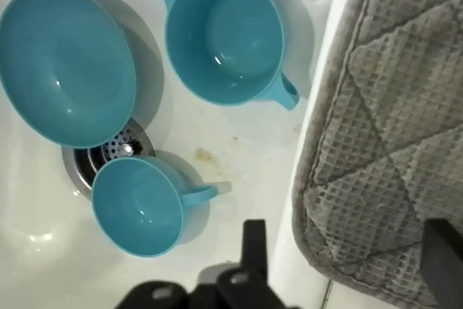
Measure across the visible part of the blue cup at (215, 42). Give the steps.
True span ≈ 9.4 cm
Endpoints: (167, 53), (283, 27)
Span in pixels = √((283 - 167)² + (53 - 27)²) = 119 px
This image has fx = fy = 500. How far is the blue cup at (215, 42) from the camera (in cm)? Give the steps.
Depth = focal length × true span / span in pixels = 500 × 9.4 / 119 = 39.5 cm
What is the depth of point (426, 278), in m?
0.167
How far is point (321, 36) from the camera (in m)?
0.397
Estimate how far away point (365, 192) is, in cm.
22.8
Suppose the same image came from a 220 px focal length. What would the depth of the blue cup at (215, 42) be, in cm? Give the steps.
Depth = focal length × true span / span in pixels = 220 × 9.4 / 119 = 17.4 cm
